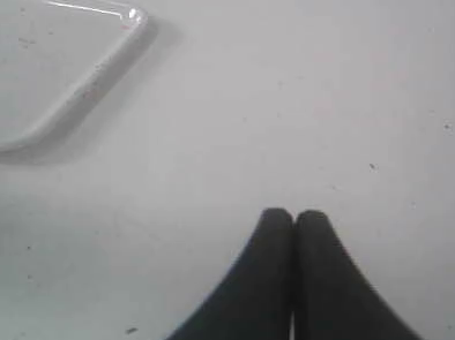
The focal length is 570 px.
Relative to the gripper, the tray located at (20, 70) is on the left.
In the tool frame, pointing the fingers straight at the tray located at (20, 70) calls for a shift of 7 inches left and 2 inches down.
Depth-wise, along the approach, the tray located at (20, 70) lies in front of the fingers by 11 inches.
